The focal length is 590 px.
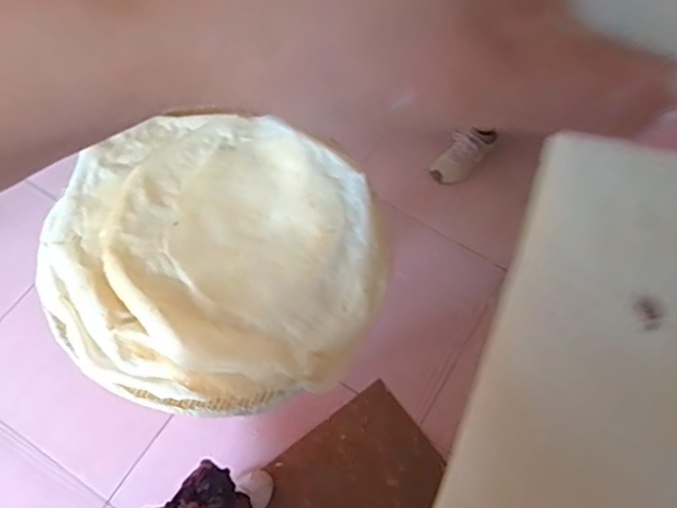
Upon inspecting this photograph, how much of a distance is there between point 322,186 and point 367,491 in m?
0.705

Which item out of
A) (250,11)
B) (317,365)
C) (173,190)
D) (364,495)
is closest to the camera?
(250,11)

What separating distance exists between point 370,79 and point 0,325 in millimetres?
1571

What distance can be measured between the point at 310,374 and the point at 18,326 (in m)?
0.937

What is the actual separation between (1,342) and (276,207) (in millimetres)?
902

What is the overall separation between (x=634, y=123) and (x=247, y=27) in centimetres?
9.0

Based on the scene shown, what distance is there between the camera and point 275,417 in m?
1.351

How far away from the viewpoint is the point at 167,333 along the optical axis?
33.06 inches

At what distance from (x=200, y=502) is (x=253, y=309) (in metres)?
0.298

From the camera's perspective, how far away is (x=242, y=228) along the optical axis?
0.949 m

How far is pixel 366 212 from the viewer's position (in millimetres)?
951

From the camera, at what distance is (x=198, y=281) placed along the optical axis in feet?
2.952

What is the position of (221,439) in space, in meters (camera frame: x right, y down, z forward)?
(-0.262, 0.415, 1.317)

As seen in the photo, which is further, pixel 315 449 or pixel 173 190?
pixel 315 449

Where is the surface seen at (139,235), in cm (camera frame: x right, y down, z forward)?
(-31.4, -2.9, 93.1)

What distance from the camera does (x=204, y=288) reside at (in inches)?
35.27

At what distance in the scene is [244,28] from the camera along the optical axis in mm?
128

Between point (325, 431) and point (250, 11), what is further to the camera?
point (325, 431)

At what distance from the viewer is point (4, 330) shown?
1.439 m

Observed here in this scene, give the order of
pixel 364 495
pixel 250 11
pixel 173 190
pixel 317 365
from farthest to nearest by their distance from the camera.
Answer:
pixel 364 495 > pixel 173 190 > pixel 317 365 > pixel 250 11

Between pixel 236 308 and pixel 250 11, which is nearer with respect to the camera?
pixel 250 11

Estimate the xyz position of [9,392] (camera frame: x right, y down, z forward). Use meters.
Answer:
(-0.781, 0.329, 1.400)

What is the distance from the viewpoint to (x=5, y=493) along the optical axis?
132.5 cm
